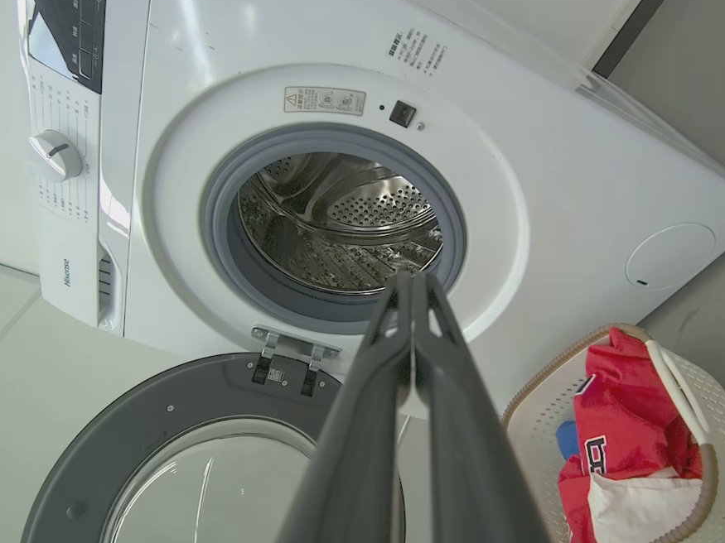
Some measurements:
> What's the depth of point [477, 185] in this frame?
46.4 cm
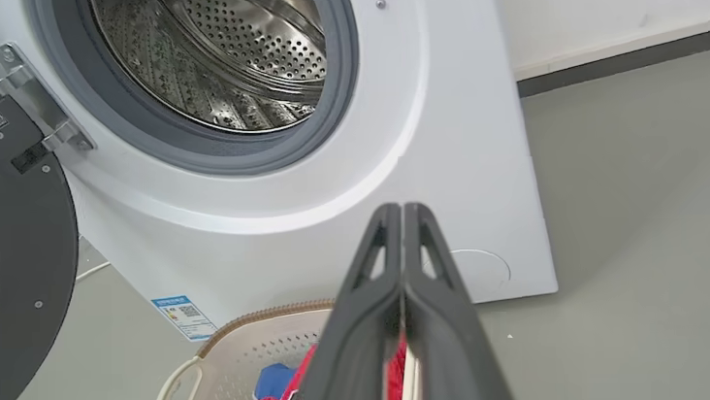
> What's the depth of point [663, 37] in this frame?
93.6 cm
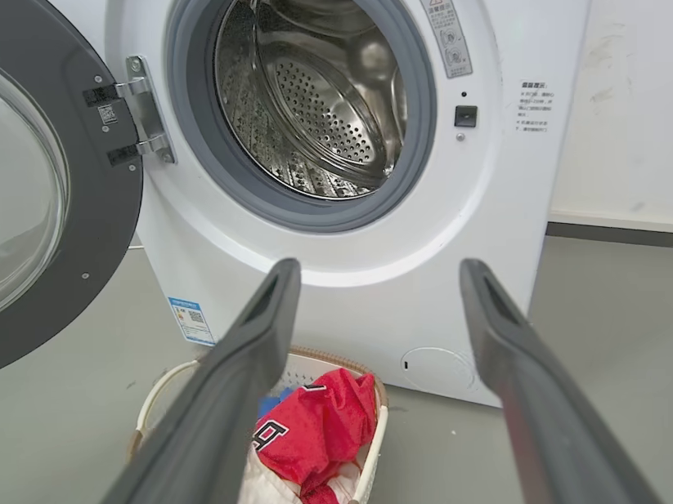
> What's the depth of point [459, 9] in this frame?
36.0 cm
